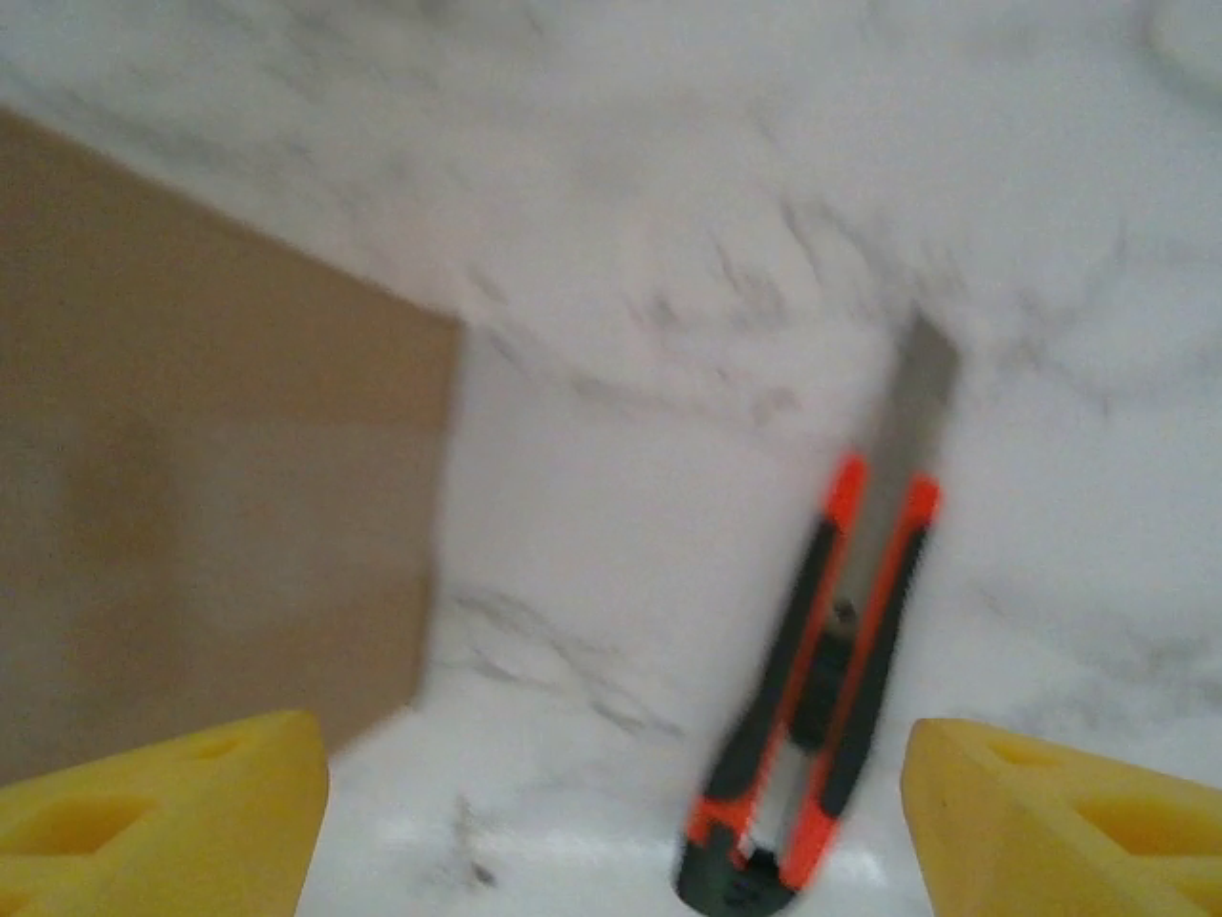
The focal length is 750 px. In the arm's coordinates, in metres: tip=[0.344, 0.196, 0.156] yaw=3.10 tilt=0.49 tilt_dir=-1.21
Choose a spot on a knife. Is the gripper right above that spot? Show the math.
Knife: at (831, 688)
Where the gripper would land: (712, 588)
Offset right in the picture ≈ 0.034 m
Offset up in the picture ≈ -0.025 m
Picture right, in the arm's axes = (cos(yaw), sin(yaw)) = (cos(3.10), sin(3.10)) = (-0.999, 0.042)
Picture up, in the arm's axes = (-sin(yaw), cos(yaw)) = (-0.042, -0.999)
Move = offset right · picture right + offset up · picture up = 0.034 · (-0.999, 0.042) + (-0.025) · (-0.042, -0.999) = (-0.033, 0.026) m
Target = tip + move = (0.344, 0.196) + (-0.033, 0.026) = (0.311, 0.222) m
Length of the move = √((-0.033)² + 0.026²) = 0.042 m
Lined up (within 0.02 m)? 0.042 ≥ 0.02, so no
